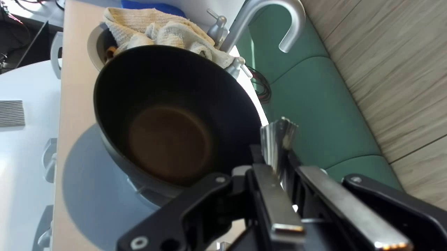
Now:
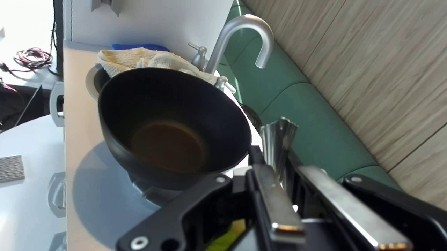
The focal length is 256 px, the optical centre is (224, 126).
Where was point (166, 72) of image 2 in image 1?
[176, 51]
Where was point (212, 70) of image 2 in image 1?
[230, 47]
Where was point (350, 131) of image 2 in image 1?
[361, 116]
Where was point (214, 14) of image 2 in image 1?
out of view
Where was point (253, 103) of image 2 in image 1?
[266, 71]
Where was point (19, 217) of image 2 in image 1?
[18, 164]
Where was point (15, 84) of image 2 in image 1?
[21, 16]
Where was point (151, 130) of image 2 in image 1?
[153, 116]
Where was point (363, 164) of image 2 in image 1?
[367, 152]
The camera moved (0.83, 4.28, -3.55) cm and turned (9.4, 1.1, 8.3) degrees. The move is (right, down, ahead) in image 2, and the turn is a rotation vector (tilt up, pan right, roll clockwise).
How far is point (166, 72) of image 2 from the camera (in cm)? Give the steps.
Same point in image 1: (176, 51)
Lens distortion: small
Without the rotation = (176, 51) rotated by (-9.4, -1.1, -8.3) degrees = (165, 102)
Parallax in y = 102 - 72 = 30 px
Pixels from centre = 102 - 126 = -24 px
Depth = (focal length * move down - pixels from centre * move ahead) / parallax = (256 * 4.28 - (-24) * (-3.55)) / 30 = (1095.68 - 85.2) / 30 = 1010.48 / 30 = 33.7 cm
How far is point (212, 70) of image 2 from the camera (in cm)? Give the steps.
Same point in image 1: (230, 47)
Lens distortion: small
Without the rotation = (230, 47) rotated by (-9.4, -1.1, -8.3) degrees = (217, 91)
Parallax in y = 91 - 70 = 21 px
Pixels from centre = 91 - 126 = -35 px
Depth = (focal length * move down - pixels from centre * move ahead) / parallax = (256 * 4.28 - (-35) * (-3.55)) / 21 = (1095.68 - 124.25) / 21 = 971.43 / 21 = 46.3 cm
